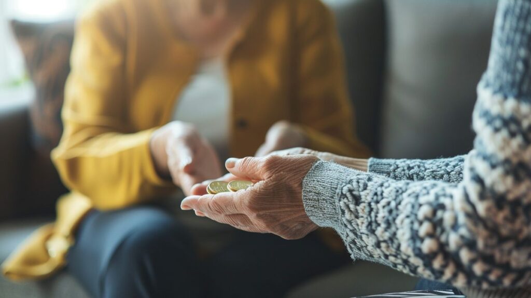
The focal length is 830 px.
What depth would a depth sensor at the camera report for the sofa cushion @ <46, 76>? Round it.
Depth: 7 feet.
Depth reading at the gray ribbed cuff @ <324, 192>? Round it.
4 feet or so.
